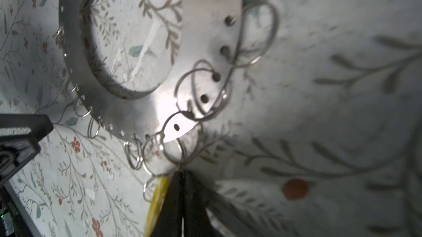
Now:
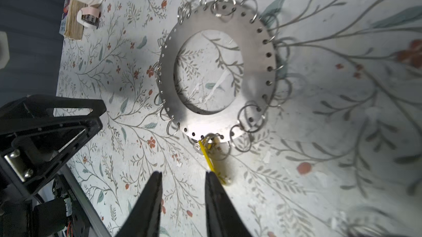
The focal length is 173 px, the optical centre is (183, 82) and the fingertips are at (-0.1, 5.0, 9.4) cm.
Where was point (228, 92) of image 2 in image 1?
[161, 59]
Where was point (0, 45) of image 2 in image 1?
out of view
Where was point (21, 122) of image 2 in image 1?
out of view
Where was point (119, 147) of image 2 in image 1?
[44, 152]
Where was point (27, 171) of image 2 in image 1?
out of view
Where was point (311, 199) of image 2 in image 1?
out of view
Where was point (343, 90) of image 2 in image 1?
[386, 25]
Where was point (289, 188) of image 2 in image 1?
[269, 222]
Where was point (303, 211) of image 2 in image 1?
out of view
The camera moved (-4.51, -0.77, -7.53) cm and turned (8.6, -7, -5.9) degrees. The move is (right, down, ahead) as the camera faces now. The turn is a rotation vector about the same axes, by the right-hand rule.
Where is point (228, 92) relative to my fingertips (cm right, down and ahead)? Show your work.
In image 1: (161, 59)
Lens distortion: small
Corrected for the turn = (161, 59) rotated by (-8.6, 7, 5.9) degrees = (183, 84)
Parallax in x = 183 - 228 = -45 px
Pixels from centre = 183 - 183 = 0 px
Depth = (focal length * move right - pixels from centre * move ahead) / parallax = (173 * (-4.51) - 0 * (-7.53)) / (-45) = (-780.23 - 0) / (-45) = -780.23 / (-45) = 17.3 cm
Right of the camera = (x - centre x) * depth / focal length = (228 - 183) * 17.3 / 173 = 4.5 cm
Down from the camera = (y - centre y) * depth / focal length = (92 - 82) * 17.3 / 173 = 1.0 cm
From the fingertips = (right, down, depth) - fingertips = (4.5, 1.0, 17.3) - (-0.1, 5.0, 9.4) = (4.6, -4.0, 7.9) cm
Is that point where the fingertips would close? no
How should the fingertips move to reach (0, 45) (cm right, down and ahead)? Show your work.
In image 1: out of view, so can't triangulate
Depth by eye: about 16.1 cm
Right of the camera: about -17.1 cm
Down from the camera: about -3.2 cm
From the fingertips = (right, down, depth) - fingertips = (-17.1, -3.2, 16.1) - (-0.1, 5.0, 9.4) = (-17.0, -8.2, 6.7) cm
Is that point where the fingertips would close? no
